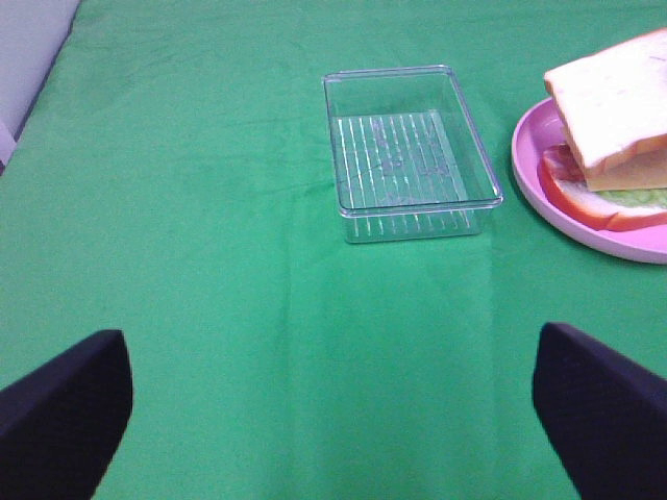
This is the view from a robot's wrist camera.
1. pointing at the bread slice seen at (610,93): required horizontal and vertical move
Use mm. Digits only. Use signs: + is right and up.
[234, 24]
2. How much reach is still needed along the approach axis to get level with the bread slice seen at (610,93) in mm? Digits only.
333
